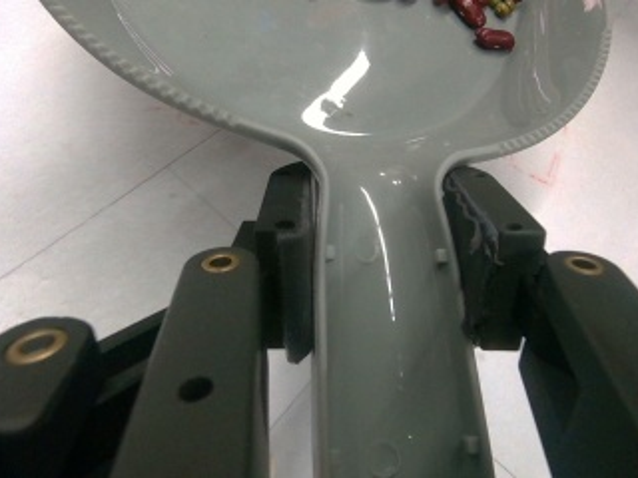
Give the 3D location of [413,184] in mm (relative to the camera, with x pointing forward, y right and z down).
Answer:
(99, 22, -13)

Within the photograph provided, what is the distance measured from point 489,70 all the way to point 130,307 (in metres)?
0.145

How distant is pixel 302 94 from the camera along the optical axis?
0.432 ft

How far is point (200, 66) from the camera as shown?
124 mm

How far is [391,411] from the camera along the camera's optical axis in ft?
0.252

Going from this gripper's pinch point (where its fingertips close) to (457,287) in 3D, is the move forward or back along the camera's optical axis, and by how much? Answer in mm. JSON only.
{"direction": "back", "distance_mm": 18}

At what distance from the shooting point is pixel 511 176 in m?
0.190

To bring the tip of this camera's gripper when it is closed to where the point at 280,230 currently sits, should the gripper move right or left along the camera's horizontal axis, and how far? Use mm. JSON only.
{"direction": "left", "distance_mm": 19}

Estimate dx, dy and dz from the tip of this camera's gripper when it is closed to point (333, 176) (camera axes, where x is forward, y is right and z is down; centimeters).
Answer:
(-0.5, -0.9, -1.0)

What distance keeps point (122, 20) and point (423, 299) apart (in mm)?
107

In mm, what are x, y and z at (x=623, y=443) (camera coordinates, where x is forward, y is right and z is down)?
(49, 37, 25)

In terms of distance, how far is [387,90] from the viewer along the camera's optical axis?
0.456 feet

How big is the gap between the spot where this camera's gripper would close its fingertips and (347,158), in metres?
0.016

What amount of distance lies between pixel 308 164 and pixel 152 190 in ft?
0.270

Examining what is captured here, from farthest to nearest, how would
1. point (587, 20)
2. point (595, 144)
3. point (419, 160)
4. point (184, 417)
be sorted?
point (595, 144), point (587, 20), point (419, 160), point (184, 417)

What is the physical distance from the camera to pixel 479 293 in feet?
0.267

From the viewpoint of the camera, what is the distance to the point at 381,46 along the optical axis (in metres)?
0.145

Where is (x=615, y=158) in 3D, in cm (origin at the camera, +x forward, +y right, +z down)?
(20.6, 14.8, -4.0)

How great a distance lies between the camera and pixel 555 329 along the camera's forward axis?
6.8 centimetres

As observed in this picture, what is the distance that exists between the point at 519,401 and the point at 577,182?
0.110 meters

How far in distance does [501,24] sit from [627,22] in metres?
0.175

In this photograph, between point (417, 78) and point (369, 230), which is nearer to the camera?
point (369, 230)

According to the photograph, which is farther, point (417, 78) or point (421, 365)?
point (417, 78)

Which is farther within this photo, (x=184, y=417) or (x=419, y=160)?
(x=419, y=160)

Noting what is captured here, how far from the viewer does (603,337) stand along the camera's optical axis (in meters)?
0.058

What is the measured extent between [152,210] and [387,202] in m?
0.096

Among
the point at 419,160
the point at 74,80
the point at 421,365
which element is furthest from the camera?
the point at 74,80
